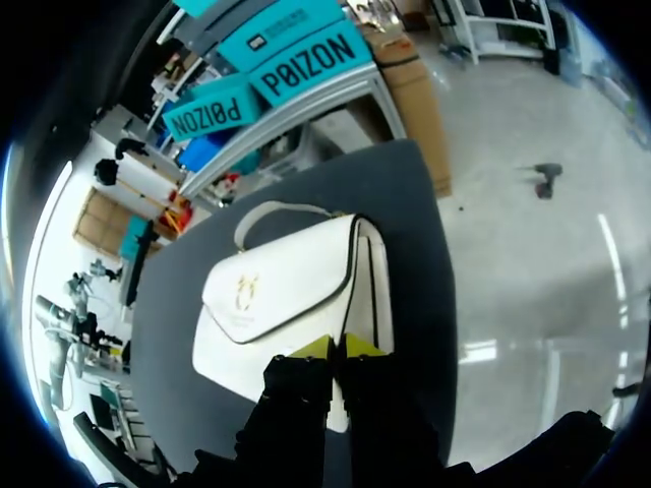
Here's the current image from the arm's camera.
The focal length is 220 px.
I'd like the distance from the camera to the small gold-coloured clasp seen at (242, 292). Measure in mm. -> 208
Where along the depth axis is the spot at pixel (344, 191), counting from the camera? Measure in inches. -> 9.5
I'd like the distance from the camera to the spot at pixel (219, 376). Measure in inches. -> 8.1
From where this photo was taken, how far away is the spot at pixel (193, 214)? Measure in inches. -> 110.6
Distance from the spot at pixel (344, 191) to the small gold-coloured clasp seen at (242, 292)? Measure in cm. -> 15.8
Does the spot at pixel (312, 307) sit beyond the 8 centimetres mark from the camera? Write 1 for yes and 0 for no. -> 1
